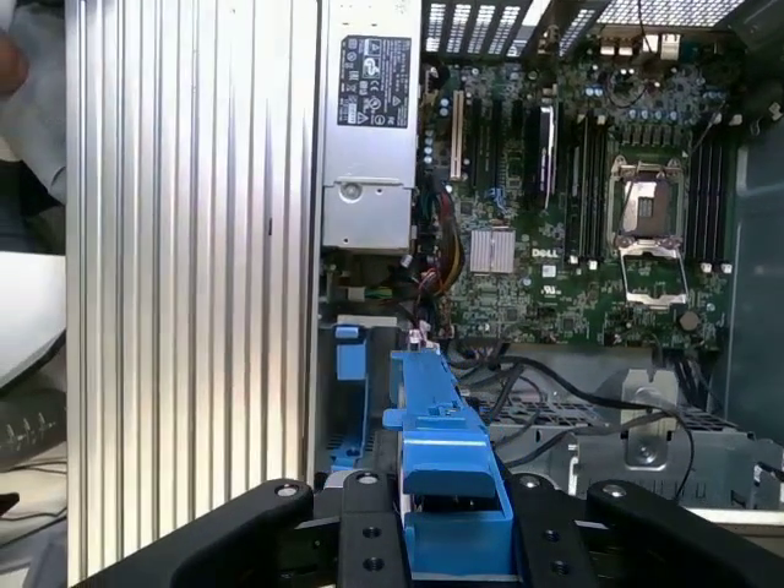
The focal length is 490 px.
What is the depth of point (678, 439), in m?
0.423
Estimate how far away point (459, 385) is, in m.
0.507
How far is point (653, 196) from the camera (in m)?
0.493
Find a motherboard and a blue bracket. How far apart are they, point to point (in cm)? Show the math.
Motherboard: at (586, 177), depth ≈ 49.2 cm
Blue bracket: at (447, 450), depth ≈ 10.6 cm
Offset in the image plane ≈ 24.5 cm
Depth offset = 49.2 - 10.6 = 38.6 cm
Total distance = sqrt(offset in the image plane^2 + depth offset^2) = sqrt(24.5^2 + 38.6^2) = 45.7 cm
